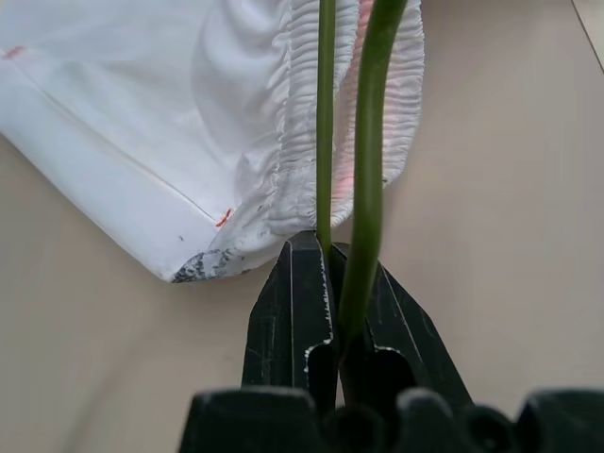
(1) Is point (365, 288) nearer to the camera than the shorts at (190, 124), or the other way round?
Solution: point (365, 288)
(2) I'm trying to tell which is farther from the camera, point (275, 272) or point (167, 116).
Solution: point (167, 116)
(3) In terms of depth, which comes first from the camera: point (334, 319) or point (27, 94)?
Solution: point (334, 319)
